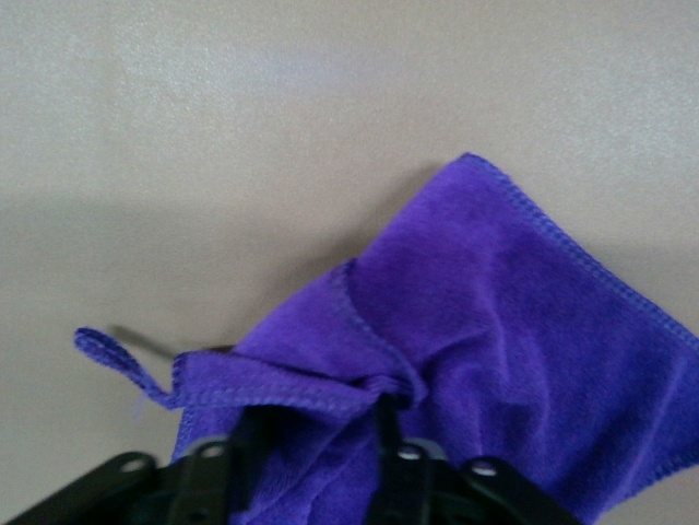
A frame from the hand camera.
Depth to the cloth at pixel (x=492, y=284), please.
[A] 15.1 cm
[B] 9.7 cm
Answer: A
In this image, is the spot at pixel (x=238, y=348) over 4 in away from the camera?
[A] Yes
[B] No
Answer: A
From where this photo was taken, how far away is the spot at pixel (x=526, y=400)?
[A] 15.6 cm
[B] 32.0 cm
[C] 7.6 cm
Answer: A
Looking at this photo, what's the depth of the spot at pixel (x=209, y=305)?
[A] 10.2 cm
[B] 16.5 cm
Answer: B
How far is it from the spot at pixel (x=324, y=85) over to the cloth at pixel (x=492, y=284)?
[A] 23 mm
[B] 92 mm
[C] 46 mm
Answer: B
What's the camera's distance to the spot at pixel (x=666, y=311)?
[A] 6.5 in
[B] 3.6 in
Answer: A
